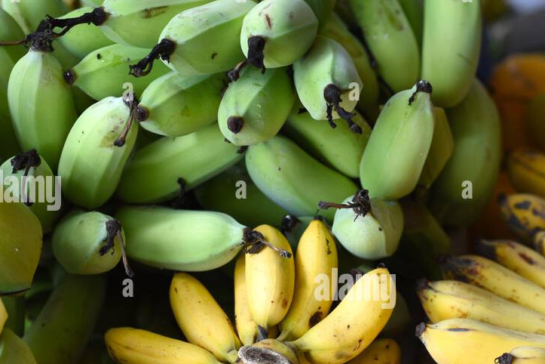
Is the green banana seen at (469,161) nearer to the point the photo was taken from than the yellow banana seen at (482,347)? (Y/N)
N
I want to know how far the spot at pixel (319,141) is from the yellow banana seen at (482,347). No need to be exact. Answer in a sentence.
The distance is about 17 cm.
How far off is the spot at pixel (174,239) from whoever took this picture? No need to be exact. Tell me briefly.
Around 72 cm.
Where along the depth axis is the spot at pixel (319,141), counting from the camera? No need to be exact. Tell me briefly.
Somewhere near 76 cm.
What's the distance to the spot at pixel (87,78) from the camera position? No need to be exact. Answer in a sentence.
The camera is 74 cm from the spot at pixel (87,78).
